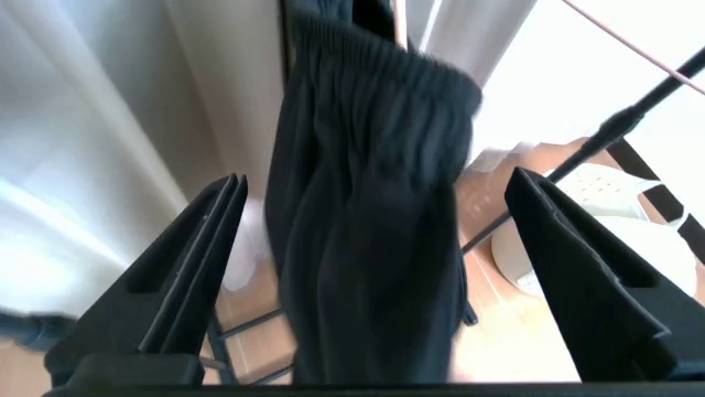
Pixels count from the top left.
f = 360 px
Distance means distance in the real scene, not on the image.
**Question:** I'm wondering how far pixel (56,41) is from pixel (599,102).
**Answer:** 148 cm

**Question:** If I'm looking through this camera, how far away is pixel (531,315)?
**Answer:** 121 cm

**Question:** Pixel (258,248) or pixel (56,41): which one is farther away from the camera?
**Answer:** pixel (258,248)

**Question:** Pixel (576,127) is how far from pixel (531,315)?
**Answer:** 76 cm

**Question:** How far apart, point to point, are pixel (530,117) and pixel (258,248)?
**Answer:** 91 cm

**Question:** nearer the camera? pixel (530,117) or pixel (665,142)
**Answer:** pixel (530,117)

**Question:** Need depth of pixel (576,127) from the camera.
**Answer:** 142 cm

